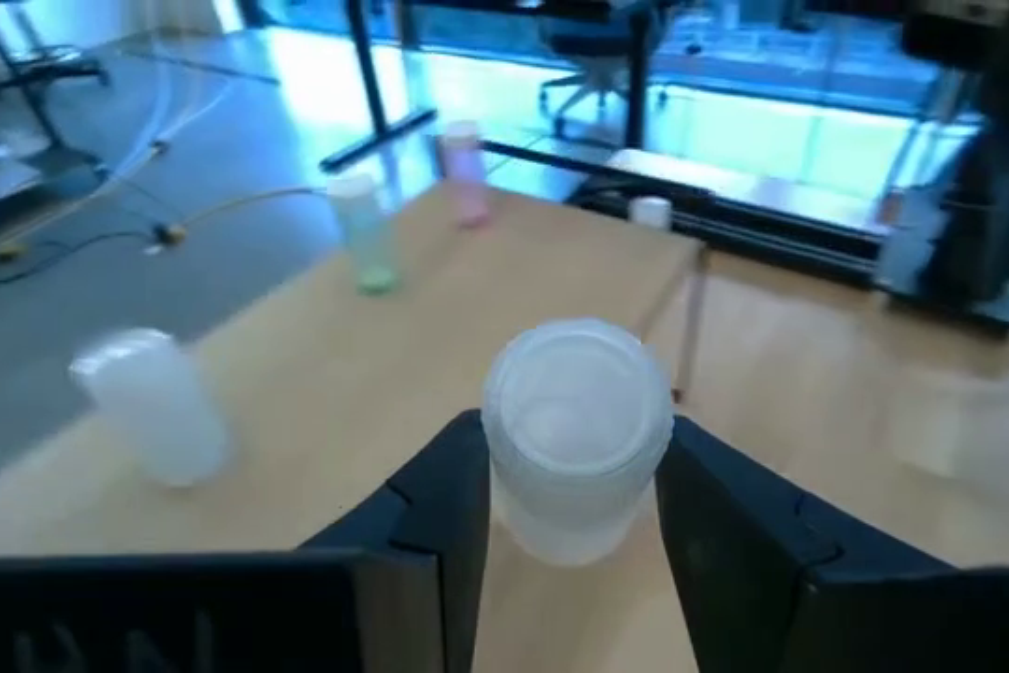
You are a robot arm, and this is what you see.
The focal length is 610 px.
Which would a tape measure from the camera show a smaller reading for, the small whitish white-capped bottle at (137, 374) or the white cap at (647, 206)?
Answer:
the small whitish white-capped bottle
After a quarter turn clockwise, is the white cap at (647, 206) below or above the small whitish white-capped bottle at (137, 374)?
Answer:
below
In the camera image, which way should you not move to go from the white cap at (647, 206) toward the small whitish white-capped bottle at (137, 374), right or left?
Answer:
right
